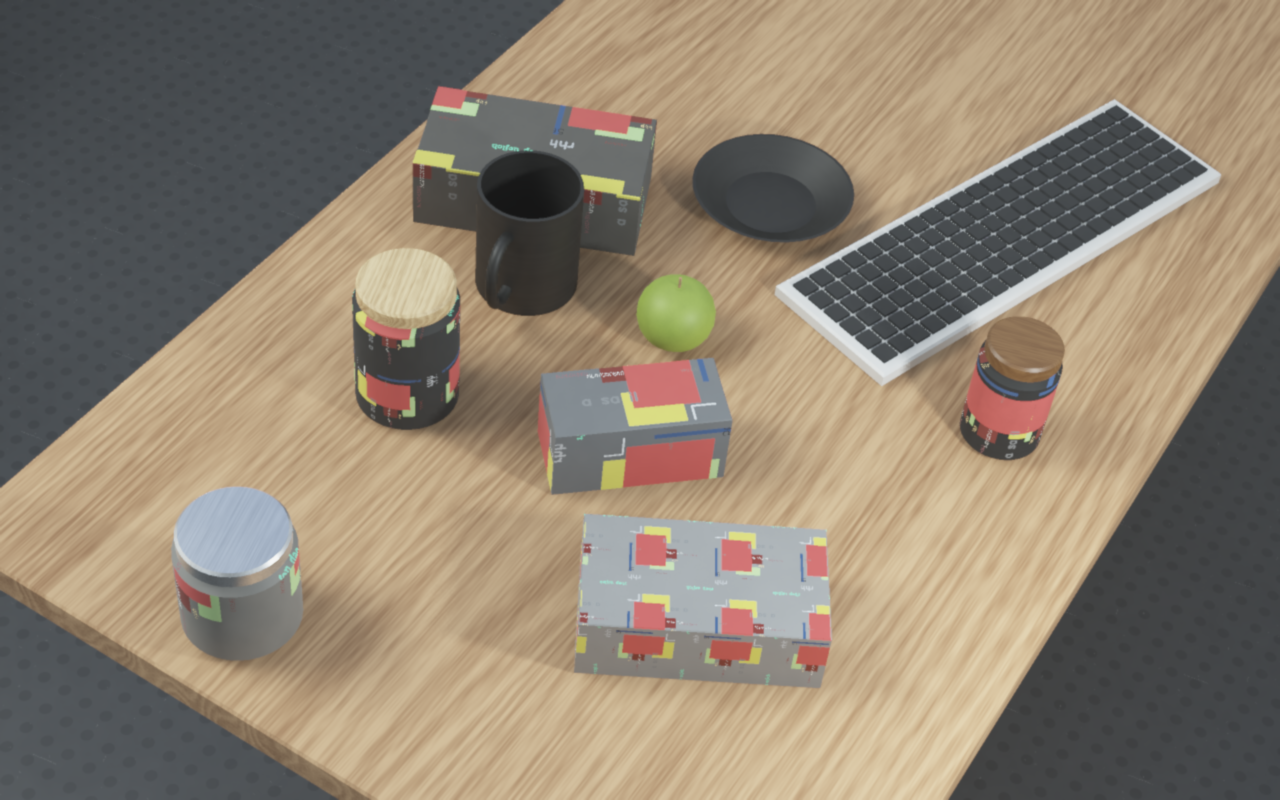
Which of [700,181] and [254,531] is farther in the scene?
[700,181]

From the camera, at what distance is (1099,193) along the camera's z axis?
1.85 meters

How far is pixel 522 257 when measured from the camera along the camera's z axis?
5.469ft

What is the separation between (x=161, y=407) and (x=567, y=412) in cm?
32.5

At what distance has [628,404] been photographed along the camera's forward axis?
1565mm

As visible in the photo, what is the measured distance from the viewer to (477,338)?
169.4 centimetres

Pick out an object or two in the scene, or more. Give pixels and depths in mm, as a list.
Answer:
- jar (1012, 388): 1580 mm
- keyboard (994, 240): 1797 mm

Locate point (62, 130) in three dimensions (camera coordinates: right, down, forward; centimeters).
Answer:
(-77.5, -36.2, 278.1)

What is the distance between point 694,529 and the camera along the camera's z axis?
4.915ft

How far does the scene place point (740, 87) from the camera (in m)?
1.94

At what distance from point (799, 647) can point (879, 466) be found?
234 mm

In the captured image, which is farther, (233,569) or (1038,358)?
(1038,358)

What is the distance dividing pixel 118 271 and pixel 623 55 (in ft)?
3.04

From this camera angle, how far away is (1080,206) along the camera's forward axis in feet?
6.03

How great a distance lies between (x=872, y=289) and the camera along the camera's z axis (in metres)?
1.74

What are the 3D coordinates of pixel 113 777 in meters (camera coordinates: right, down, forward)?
(-0.537, 0.385, 2.114)

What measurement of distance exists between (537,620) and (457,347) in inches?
8.93

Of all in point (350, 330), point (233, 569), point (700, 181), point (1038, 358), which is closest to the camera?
point (233, 569)
